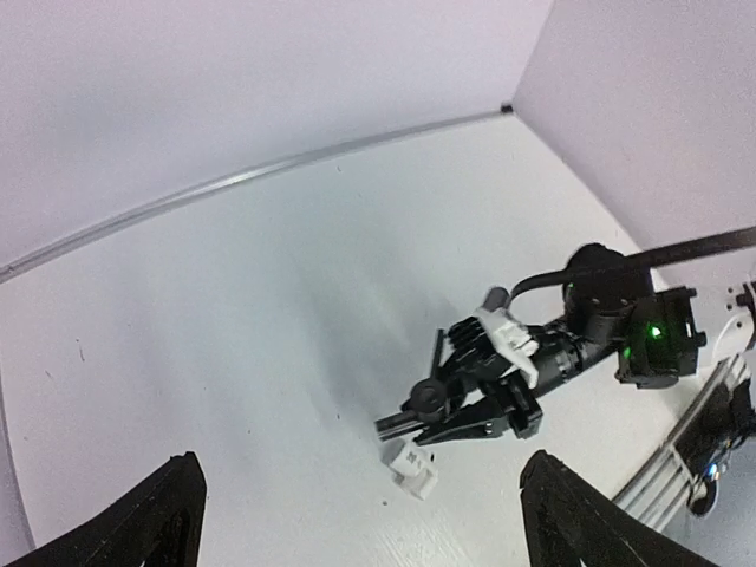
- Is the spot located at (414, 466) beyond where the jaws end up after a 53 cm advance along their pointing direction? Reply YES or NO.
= NO
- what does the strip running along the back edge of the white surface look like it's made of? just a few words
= shiny silver metal
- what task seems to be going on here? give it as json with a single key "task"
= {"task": "a robot arm reaching for a small white object on a white surface"}
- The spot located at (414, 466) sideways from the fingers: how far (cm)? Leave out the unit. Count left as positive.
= -4.9
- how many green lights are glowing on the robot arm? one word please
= one
